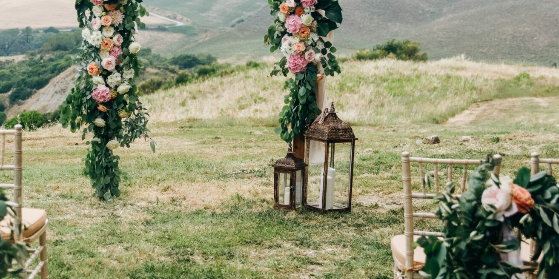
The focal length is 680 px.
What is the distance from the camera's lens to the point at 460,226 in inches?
97.9

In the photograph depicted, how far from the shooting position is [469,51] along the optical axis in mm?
40075

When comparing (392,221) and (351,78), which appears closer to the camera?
(392,221)

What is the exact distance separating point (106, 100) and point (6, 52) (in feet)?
123

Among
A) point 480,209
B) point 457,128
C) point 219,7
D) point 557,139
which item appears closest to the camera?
point 480,209

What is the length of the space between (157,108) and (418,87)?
625cm

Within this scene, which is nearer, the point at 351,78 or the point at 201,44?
the point at 351,78

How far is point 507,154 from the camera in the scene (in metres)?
9.54

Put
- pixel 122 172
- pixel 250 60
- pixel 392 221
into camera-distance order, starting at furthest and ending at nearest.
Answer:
pixel 250 60
pixel 122 172
pixel 392 221

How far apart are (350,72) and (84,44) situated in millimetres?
12857

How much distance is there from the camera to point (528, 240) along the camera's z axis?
2.79 m

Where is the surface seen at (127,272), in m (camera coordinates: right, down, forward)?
(-1.06, 0.93, 4.74)

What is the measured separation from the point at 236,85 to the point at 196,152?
27.3ft

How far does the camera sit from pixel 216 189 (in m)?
7.39

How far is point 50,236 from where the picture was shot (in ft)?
17.7

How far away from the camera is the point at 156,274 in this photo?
15.4ft

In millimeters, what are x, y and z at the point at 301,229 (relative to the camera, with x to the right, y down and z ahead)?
(164, 759, 5994)

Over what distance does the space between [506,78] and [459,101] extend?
3.17 m

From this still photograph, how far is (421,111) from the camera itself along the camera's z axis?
14634 mm

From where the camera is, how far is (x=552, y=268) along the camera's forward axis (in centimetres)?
250

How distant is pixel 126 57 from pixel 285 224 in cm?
211

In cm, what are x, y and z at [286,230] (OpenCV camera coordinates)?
(4, 76, 595)
